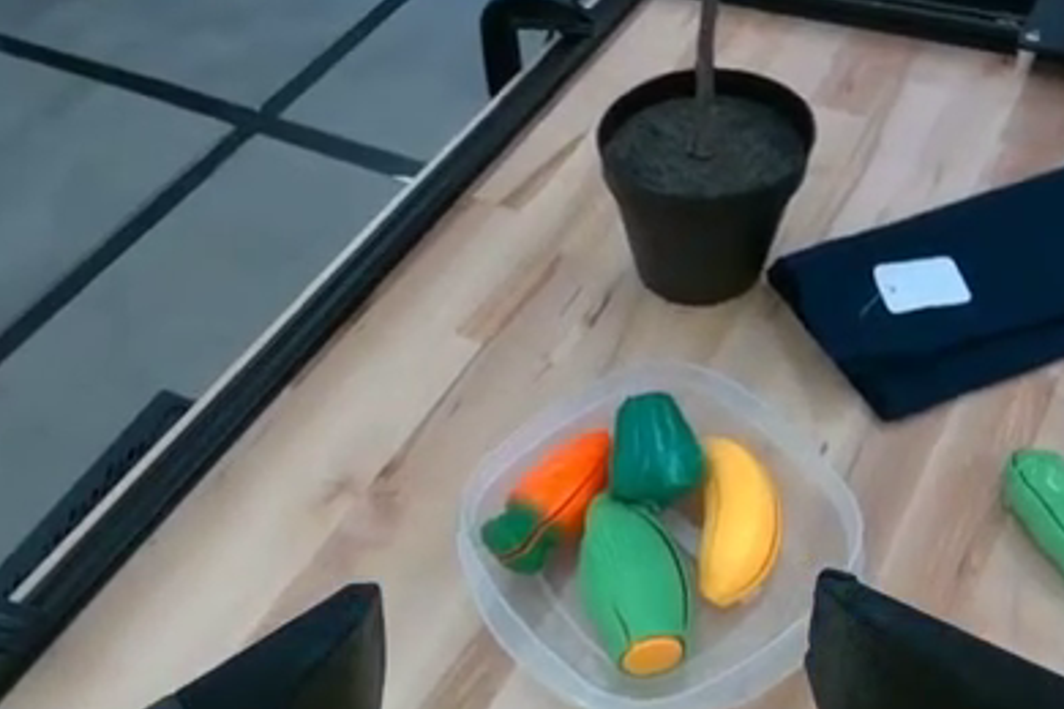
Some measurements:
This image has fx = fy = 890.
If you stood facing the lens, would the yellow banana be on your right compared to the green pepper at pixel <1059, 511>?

yes

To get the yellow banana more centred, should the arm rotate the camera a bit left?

no

